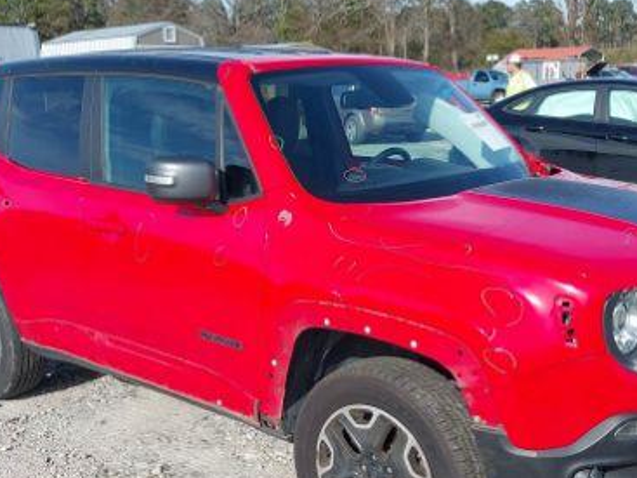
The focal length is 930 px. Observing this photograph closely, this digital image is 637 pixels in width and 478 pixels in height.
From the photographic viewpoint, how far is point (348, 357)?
141 inches

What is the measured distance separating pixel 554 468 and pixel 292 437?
3.83 feet

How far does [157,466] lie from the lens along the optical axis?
437cm

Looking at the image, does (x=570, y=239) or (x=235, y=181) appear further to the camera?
(x=235, y=181)

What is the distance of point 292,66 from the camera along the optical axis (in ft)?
13.1

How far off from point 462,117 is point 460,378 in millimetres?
1847

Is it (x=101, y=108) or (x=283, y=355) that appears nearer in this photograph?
(x=283, y=355)

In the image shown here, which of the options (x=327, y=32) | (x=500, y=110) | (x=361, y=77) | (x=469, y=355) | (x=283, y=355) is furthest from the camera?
(x=327, y=32)

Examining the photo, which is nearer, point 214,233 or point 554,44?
point 214,233

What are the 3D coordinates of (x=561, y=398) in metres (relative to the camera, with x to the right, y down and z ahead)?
(0.75, 0.49, 2.86)

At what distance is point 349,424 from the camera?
130 inches

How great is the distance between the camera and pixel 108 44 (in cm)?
5284

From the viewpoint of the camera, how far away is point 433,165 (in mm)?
4012

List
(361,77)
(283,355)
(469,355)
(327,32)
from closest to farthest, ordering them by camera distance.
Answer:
(469,355), (283,355), (361,77), (327,32)

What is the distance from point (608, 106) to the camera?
393 inches

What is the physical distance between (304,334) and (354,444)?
0.45 m

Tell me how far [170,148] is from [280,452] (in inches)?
61.9

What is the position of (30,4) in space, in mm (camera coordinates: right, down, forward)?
(-23111, -18720, 76082)

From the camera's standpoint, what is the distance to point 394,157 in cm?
394

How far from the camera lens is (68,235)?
4.34 metres

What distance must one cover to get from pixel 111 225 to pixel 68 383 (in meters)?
1.79

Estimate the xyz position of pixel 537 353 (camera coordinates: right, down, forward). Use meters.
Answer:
(0.67, 0.35, 2.84)

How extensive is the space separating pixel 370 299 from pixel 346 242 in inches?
10.1
